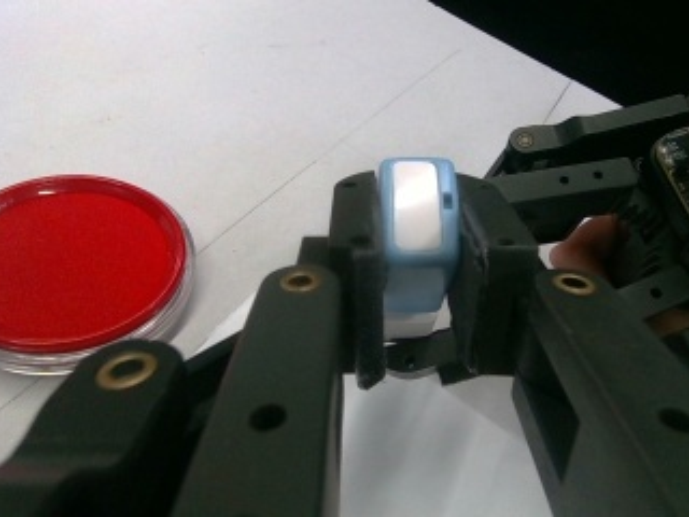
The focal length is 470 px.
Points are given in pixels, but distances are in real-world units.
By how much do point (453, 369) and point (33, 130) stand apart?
0.690 ft

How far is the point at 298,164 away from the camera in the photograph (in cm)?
24.8

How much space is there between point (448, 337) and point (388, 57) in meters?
0.277

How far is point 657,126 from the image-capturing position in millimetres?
135

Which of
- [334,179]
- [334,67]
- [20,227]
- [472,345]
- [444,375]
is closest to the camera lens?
[472,345]

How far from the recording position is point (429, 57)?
36.1 cm

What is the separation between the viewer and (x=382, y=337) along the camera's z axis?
0.089 metres

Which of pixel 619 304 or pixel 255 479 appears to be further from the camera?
pixel 619 304

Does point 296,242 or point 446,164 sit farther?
point 296,242

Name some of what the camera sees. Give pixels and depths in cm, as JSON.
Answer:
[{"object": "red dish", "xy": [57, 268], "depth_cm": 16.7}]

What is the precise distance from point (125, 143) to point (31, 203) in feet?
0.199

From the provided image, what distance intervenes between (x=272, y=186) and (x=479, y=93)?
199 millimetres

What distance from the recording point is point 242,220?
0.216 metres

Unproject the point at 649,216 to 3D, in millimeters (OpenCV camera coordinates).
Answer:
(91, -13, 132)

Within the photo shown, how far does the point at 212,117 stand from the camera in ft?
0.833

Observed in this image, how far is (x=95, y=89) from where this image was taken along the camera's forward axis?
0.802ft

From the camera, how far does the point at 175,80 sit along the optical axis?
0.265 m

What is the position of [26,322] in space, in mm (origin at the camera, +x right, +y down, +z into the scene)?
(-99, 20, 153)
